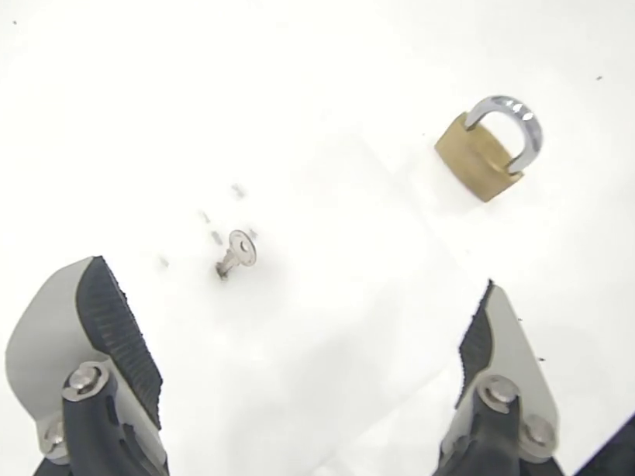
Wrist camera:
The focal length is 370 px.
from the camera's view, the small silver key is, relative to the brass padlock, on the left.
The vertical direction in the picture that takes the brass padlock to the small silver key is down.
